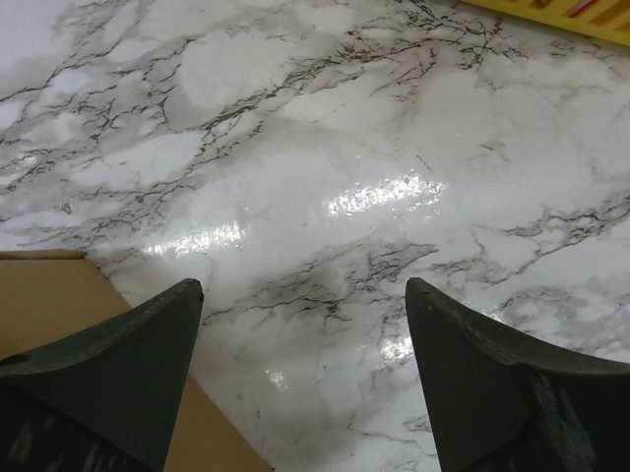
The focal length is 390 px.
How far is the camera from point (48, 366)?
0.233ft

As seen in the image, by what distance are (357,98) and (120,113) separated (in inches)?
5.30

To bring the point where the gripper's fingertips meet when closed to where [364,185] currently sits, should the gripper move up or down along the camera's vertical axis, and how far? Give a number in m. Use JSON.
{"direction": "up", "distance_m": 0.049}

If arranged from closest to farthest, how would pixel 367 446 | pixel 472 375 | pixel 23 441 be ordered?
1. pixel 23 441
2. pixel 472 375
3. pixel 367 446

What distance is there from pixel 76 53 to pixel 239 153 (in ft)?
0.361

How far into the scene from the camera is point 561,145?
0.220 metres

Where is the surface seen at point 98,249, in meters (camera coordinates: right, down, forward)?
(-0.122, 0.006, 0.214)

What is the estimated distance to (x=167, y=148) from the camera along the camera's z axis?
21.7 cm

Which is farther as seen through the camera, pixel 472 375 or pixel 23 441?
pixel 472 375

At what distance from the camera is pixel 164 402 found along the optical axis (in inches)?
4.50

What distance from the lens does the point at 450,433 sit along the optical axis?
0.336ft

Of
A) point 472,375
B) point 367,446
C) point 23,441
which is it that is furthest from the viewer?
point 367,446

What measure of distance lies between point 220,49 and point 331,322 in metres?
0.166

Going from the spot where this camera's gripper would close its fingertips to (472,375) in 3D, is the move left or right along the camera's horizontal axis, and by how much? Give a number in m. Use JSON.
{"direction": "right", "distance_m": 0.041}

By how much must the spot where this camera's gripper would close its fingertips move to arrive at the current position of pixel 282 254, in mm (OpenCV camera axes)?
(-14, -11, 67)

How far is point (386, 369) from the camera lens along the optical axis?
0.214m

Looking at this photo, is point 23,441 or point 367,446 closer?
point 23,441

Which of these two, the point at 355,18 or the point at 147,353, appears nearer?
the point at 147,353

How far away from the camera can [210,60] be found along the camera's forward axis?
0.218 meters

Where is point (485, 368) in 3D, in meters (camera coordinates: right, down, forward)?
(0.035, 0.027, 0.080)

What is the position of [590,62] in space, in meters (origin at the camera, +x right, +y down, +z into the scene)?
(0.158, -0.102, 0.221)

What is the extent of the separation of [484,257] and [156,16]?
9.13 inches

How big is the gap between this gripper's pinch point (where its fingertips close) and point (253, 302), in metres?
0.074

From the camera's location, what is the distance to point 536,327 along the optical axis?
21.6 centimetres

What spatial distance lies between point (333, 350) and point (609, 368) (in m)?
0.160

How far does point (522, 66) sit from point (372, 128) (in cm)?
9.5

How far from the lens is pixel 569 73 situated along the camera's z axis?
0.725 feet
